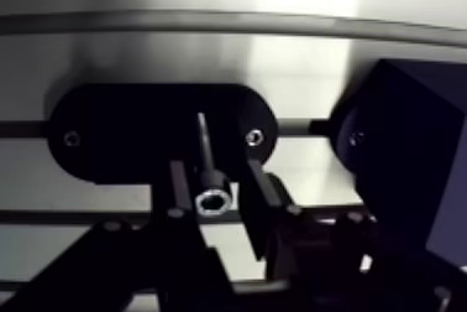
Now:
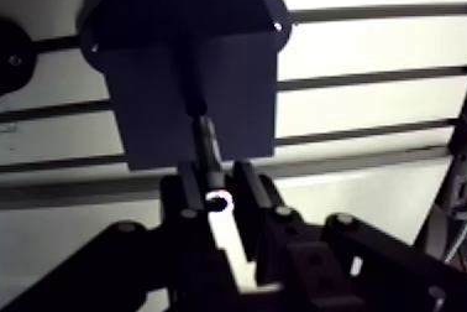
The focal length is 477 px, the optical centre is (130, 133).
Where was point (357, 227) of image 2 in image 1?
on the gripper
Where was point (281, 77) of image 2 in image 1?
out of view
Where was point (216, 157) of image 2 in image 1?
moved
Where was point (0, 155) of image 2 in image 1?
hidden
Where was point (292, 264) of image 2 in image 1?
on the gripper
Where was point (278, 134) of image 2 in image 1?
hidden
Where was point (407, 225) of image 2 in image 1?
out of view
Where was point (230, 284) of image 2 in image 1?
on the gripper
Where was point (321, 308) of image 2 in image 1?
on the gripper
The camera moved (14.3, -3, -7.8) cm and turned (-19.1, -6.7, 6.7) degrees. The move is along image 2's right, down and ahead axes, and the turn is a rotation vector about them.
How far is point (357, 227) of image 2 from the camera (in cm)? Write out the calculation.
In image 1: it moves with the camera, so can't triangulate
Depth by eye: about 12.6 cm
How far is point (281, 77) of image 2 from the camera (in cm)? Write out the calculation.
In image 1: out of view, so can't triangulate
Depth by eye: about 28.4 cm
